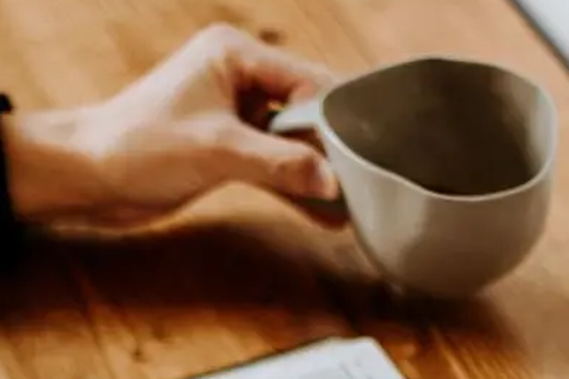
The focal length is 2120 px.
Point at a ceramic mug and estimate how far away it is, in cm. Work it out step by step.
Pixel: (439, 169)
Endpoints: (331, 89), (536, 242)
Size in pixels = sqrt((536 - 331)**2 + (242 - 89)**2) = 256 px
True size ~ 10.0 cm
Distance = focal length * true size / size in pixels = 2120 * 10.0 / 256 = 82.8 cm
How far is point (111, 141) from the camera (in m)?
0.860
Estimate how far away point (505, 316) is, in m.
0.842
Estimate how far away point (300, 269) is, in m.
0.863
